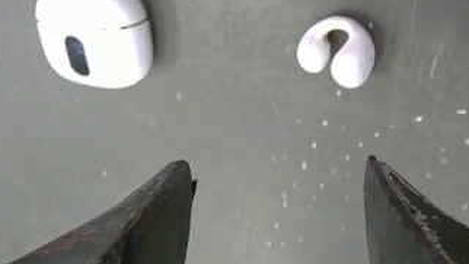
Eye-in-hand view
Question: At what distance from the camera does the tiny white earbud located at <353, 64> appear, in cm? Just the number.
Answer: 19.5

Question: How long is the tiny white earbud located at <353, 64>, as best you can tell, in cm? Just the number.
Answer: 2.7

Question: the tiny white earbud located at <353, 64> how wide
In cm, please. Just the number.
Answer: 1.8

